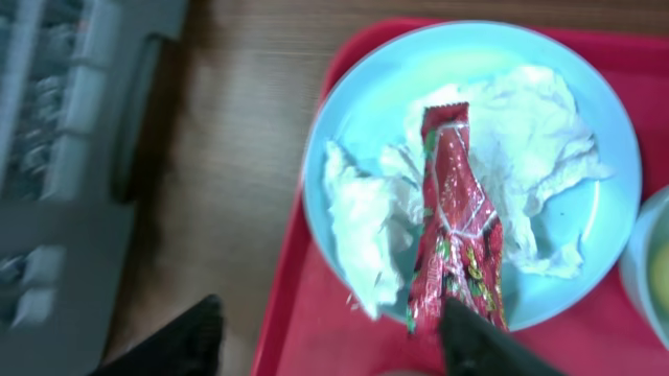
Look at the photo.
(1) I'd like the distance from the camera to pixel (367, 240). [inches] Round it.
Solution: 8
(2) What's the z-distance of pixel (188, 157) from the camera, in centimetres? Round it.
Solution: 29
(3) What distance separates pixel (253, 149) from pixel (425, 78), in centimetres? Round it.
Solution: 14
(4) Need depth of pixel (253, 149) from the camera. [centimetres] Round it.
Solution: 27
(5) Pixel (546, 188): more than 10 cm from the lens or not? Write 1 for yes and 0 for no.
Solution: 1
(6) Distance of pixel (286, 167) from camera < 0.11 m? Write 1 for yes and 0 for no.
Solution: 0
